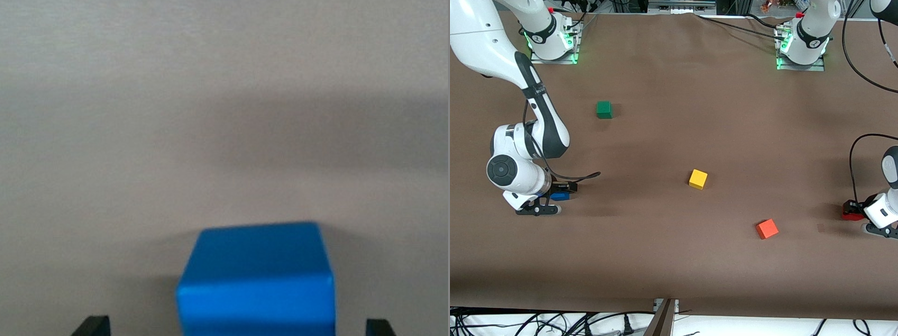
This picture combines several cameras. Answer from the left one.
What is the fingertip distance to the blue block @ 259,327? I need it in centimetres.

2.9 cm

